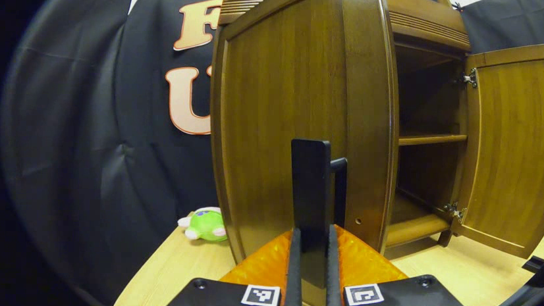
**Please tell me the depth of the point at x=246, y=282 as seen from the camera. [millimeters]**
approximately 81 mm

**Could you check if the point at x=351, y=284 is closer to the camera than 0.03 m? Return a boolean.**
false

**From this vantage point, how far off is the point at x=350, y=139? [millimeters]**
approximately 152 mm

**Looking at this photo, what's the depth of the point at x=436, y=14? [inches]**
approximately 10.3 in

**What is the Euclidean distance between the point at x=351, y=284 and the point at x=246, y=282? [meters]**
approximately 0.047 m

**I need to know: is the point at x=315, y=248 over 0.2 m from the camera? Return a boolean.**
false

